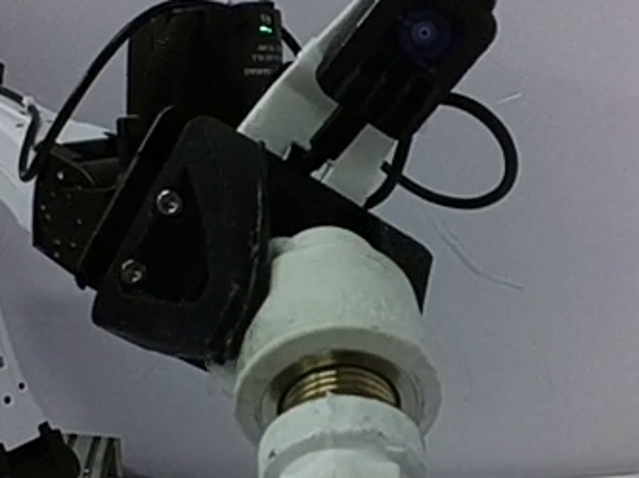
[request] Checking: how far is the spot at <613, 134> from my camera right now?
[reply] 65.9 centimetres
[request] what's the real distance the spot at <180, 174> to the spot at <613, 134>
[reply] 61.1 centimetres
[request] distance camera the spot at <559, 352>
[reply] 73.2 centimetres
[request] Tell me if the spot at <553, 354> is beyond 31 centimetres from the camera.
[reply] yes
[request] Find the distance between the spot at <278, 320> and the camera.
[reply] 11.2 centimetres
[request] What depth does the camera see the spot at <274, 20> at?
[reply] 26.6 centimetres
